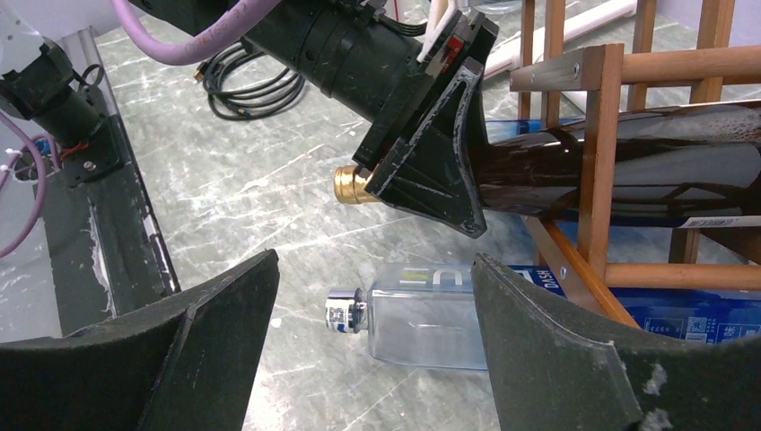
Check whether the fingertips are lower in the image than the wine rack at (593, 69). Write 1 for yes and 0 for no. 1.
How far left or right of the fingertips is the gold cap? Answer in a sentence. That's 0.8 in to the left.
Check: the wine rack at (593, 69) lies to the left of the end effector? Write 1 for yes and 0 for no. 0
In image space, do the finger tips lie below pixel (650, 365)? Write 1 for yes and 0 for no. 0.
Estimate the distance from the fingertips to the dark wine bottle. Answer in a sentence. The dark wine bottle is 7.6 in away.
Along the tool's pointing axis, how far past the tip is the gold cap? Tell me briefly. Around 4.4 in forward.
